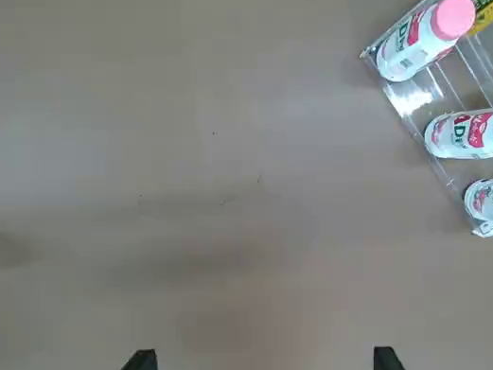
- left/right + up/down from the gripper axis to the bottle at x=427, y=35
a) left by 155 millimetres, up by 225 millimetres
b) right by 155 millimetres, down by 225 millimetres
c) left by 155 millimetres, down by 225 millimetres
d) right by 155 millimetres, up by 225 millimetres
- d) right by 155 millimetres, up by 225 millimetres
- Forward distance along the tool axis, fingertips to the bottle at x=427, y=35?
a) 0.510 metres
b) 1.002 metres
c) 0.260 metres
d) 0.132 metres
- c) 0.260 metres
